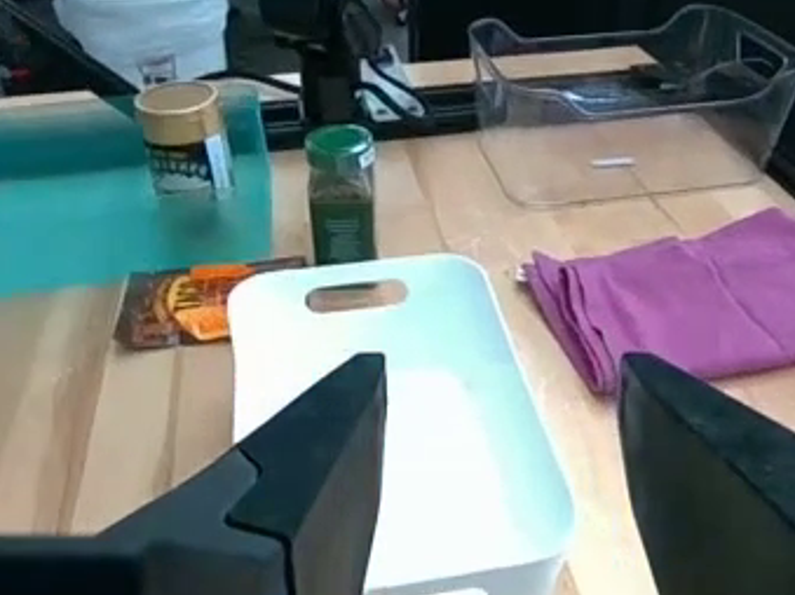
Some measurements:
Gripper needs to go left or right to reach the green-lidded jar?
Left
How far does the orange packet sit from the gripper fingertips?
43.5 cm
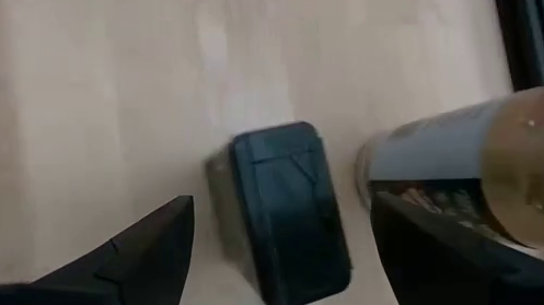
Gripper needs to go left or right to reach the tan-lidded jar at (507, 169)?
Right
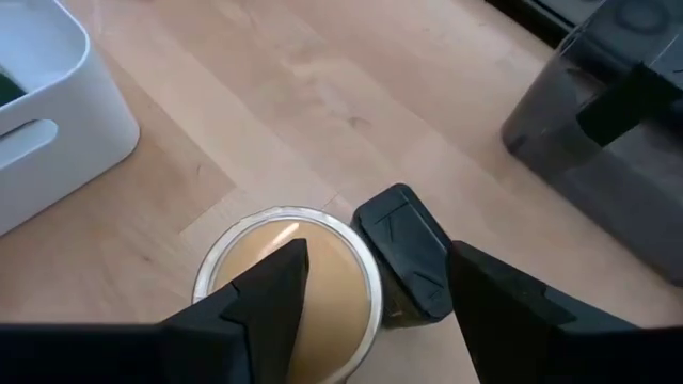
Gripper needs to go left or right to reach the dark block?
Right
